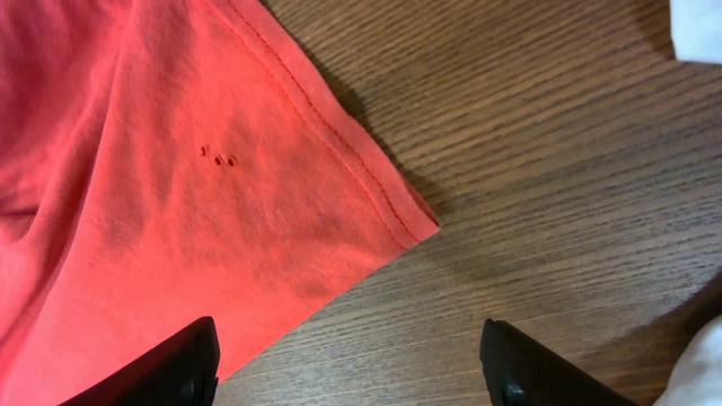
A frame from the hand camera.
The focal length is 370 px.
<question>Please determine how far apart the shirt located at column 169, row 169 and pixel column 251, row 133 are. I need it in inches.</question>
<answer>A straight line from the shirt located at column 169, row 169 to pixel column 251, row 133 would be 1.7 in long.</answer>
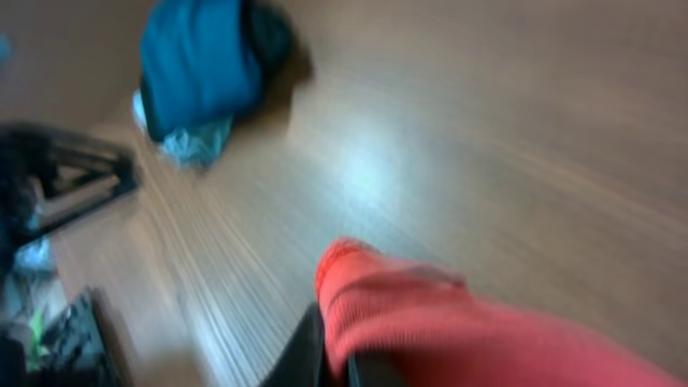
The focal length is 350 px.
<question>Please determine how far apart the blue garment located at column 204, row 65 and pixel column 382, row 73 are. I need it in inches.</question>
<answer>A straight line from the blue garment located at column 204, row 65 to pixel column 382, row 73 would be 9.7 in long.</answer>
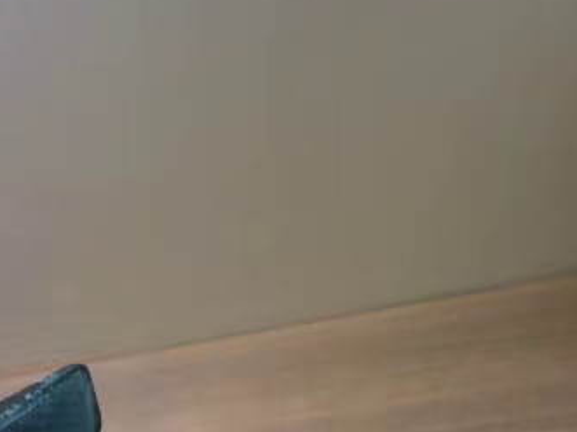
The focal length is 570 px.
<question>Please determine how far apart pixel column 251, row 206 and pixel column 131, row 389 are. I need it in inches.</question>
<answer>A straight line from pixel column 251, row 206 to pixel column 131, row 389 would be 9.5 in long.</answer>
